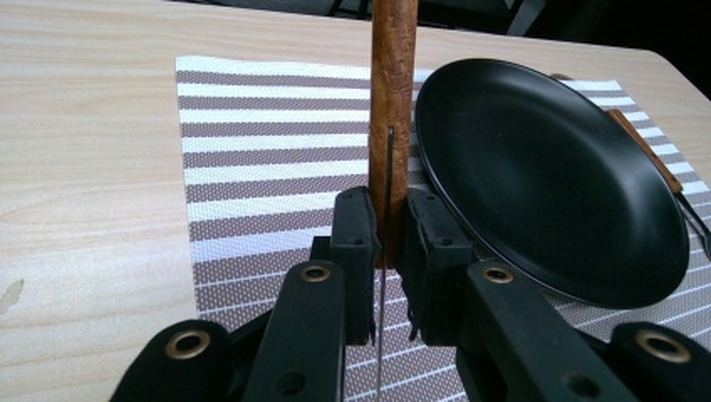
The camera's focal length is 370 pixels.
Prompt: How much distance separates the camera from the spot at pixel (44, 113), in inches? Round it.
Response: 8 inches

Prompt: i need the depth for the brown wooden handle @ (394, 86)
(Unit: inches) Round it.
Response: 4 inches

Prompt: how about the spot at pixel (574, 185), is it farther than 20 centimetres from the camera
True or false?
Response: True

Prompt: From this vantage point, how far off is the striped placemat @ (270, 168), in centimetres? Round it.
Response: 22 centimetres

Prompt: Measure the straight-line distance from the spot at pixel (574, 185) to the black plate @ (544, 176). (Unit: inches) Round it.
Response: 1 inch

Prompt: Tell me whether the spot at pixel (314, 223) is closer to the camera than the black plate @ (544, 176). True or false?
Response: True

